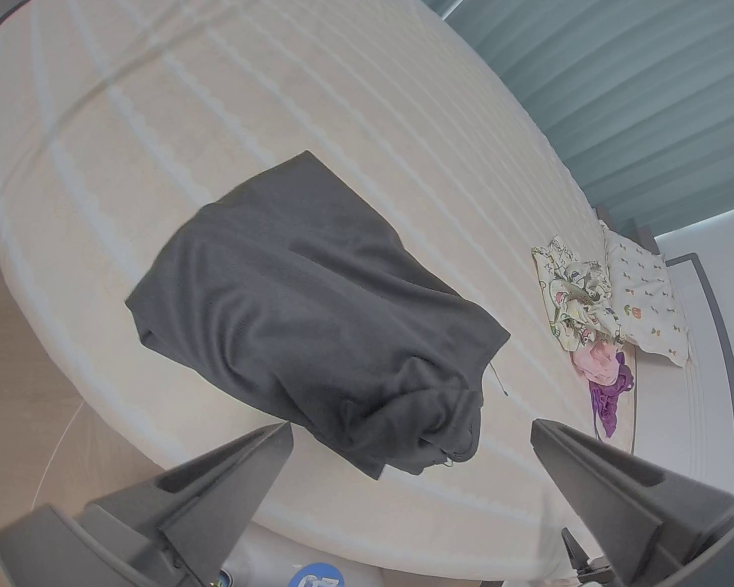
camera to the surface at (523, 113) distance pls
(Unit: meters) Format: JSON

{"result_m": 0.825}

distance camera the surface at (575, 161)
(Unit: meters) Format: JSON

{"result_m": 1.100}

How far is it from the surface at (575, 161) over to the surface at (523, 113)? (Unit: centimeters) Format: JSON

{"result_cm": 60.8}

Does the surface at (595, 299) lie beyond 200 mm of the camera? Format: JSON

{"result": true}

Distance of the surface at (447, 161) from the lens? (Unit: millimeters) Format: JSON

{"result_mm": 387}

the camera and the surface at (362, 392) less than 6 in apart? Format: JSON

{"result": false}

